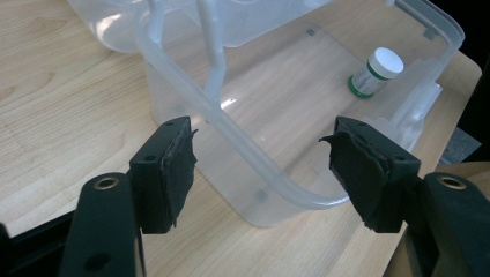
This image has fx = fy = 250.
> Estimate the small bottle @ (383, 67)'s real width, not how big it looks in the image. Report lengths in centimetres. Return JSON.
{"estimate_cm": 3.2}
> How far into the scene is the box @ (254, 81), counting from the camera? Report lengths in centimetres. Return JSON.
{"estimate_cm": 30.6}
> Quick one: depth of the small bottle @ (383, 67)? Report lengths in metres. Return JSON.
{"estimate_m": 0.297}
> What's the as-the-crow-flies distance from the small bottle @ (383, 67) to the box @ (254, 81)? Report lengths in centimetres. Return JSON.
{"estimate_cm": 15.4}
